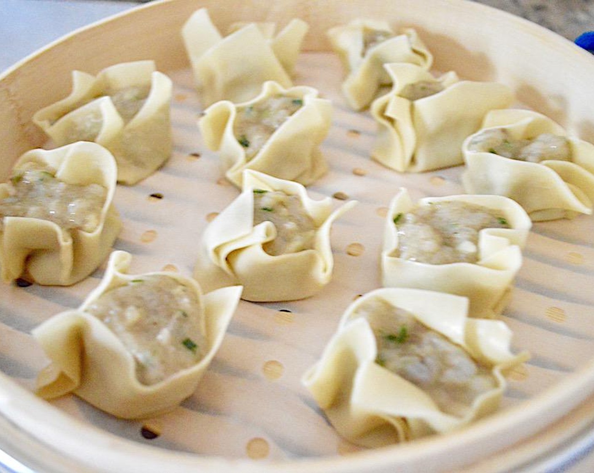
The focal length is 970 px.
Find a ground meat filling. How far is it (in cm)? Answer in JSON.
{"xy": [426, 358], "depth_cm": 24.9}
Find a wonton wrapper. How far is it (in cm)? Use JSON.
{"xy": [390, 393], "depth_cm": 23.4}
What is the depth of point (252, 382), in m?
0.264
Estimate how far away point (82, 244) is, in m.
0.284
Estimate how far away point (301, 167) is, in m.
0.324
